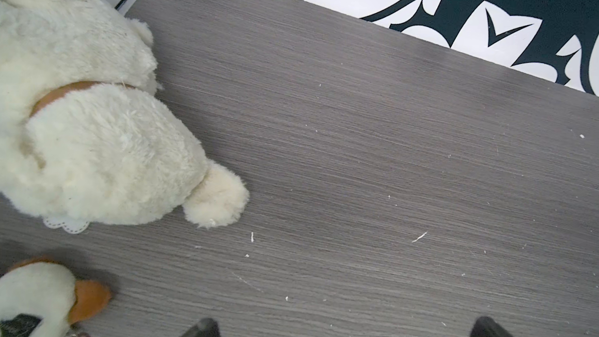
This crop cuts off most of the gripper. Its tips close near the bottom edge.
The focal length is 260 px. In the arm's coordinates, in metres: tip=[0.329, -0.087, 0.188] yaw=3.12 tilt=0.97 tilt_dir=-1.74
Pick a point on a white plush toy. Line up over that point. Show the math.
White plush toy: pixel (77, 141)
Spot straight below the gripper: (300, 334)
Offset right in the picture ≈ -0.166 m
Offset up in the picture ≈ 0.110 m
Picture right, in the arm's axes = (cos(yaw), sin(yaw)) = (cos(3.12), sin(3.12)) = (-1.000, 0.022)
Picture up, in the arm's axes = (-sin(yaw), cos(yaw)) = (-0.022, -1.000)
Move = offset right * picture right + offset up * picture up = -0.166 * (-1.000, 0.022) + 0.110 * (-0.022, -1.000) = (0.164, -0.114) m
New position = tip + move = (0.329, -0.087) + (0.164, -0.114) = (0.493, -0.201) m
Distance to move = sqrt(0.164^2 + (-0.114)^2) = 0.200 m
Lined up before the move (within 0.02 m)? 0.200 >= 0.02, so no
